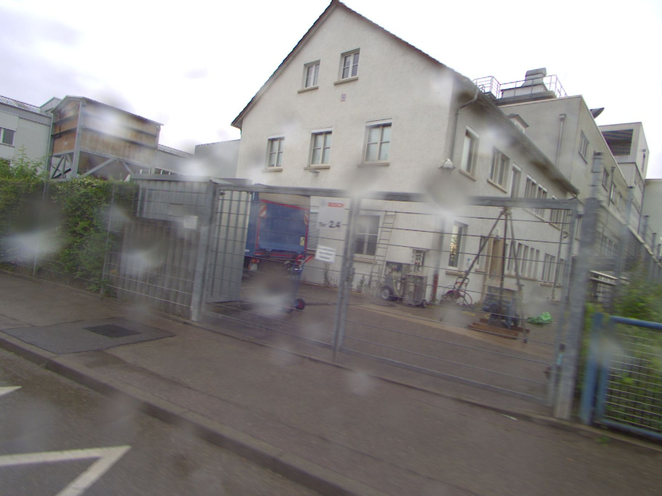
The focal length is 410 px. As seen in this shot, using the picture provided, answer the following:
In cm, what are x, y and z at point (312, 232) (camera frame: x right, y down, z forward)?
(-75, -61, 1643)

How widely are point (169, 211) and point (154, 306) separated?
1672 mm

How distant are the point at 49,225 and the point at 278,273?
21.7 ft

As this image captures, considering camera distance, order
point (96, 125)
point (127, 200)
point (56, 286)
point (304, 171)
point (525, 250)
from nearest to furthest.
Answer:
point (127, 200) < point (56, 286) < point (96, 125) < point (304, 171) < point (525, 250)

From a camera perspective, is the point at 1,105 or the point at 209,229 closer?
the point at 209,229

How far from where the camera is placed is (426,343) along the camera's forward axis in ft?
23.2

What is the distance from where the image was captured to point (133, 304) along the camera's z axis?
7.35m

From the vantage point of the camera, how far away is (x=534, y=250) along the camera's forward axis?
826 inches

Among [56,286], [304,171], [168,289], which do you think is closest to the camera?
[168,289]

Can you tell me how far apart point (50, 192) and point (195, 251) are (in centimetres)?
497

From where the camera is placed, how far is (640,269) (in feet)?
22.1

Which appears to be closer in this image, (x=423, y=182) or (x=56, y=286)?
(x=56, y=286)

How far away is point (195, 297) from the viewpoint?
21.6 feet

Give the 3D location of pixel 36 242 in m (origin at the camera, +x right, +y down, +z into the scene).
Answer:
(-6.64, -0.11, 9.24)

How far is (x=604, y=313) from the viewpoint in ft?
15.9

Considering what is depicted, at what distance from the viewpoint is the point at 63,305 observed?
22.7 ft

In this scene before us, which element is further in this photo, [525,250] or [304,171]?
[525,250]

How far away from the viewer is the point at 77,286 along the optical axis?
27.0 feet

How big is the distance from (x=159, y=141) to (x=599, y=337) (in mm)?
13726

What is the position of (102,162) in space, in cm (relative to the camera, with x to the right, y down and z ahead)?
(-730, -262, 1316)

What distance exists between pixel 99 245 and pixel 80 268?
0.80 metres

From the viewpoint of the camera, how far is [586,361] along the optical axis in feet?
14.2

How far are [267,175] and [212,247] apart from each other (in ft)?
40.9
